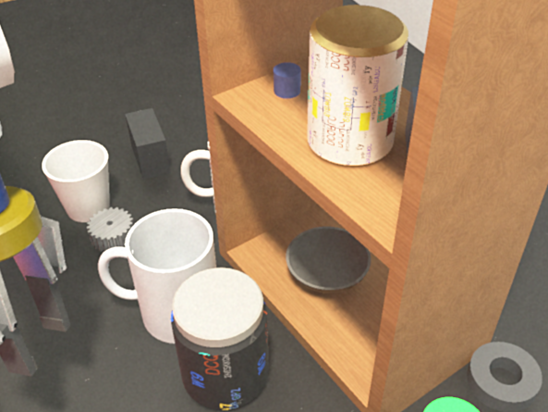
1. Figure out whether the jar at (221,338) or the surface at (98,150) is nearer the camera. Answer in a sentence.
Between the surface at (98,150) and the jar at (221,338), the one that comes first in depth is the jar at (221,338).
2. I want to know how far the surface at (294,225) is from the camera. Round it. Answer in a sentence.
The surface at (294,225) lies at roughly 81 cm from the camera.
3. How far off is the cup at (75,166) from whoever took this picture? Round it. Answer in a sentence.
The depth of the cup at (75,166) is 85 cm.
4. Measure the straight-line distance from the bowl at (327,259) to the cup at (75,166). Round it. Answer in a sentence.
The cup at (75,166) lies at a distance from the bowl at (327,259) of about 34 cm.
